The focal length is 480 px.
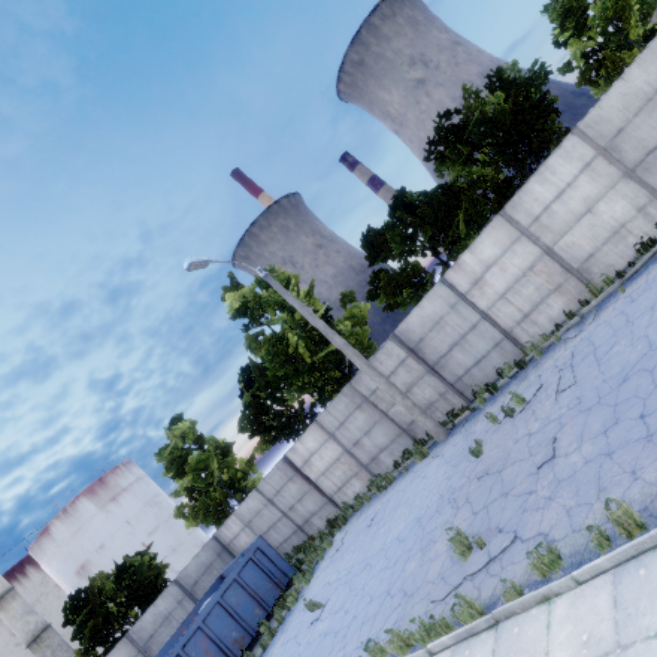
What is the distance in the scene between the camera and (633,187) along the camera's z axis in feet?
39.5

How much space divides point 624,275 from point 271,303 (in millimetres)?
13902

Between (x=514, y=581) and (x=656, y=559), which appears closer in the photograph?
(x=656, y=559)

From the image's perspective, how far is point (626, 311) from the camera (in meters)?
10.8

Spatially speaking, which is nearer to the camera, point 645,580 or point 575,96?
point 645,580

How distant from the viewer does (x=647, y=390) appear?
771cm

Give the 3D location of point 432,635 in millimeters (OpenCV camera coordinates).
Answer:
(1703, 4876, 7980)

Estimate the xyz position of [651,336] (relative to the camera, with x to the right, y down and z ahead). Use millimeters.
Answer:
(6259, 132, 8864)

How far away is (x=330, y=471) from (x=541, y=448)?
1312 cm

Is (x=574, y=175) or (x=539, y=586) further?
(x=574, y=175)

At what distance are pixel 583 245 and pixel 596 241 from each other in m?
0.37

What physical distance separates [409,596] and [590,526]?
5.19 metres

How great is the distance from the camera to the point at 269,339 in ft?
73.2

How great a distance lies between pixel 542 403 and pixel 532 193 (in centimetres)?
613

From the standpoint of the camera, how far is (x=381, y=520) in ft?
52.6

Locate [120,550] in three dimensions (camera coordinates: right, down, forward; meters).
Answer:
(-21.45, 22.79, 53.38)

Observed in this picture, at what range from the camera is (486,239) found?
14.4 m

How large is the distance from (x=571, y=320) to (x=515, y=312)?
1.72 metres

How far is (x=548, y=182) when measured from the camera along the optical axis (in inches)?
510

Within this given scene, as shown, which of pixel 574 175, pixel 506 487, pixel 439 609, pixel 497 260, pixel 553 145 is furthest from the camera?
pixel 553 145

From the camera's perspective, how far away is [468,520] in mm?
10212

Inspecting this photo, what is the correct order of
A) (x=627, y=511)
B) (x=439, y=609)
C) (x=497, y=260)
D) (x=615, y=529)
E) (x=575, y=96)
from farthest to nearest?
(x=575, y=96), (x=497, y=260), (x=439, y=609), (x=615, y=529), (x=627, y=511)

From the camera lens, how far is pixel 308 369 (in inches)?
840
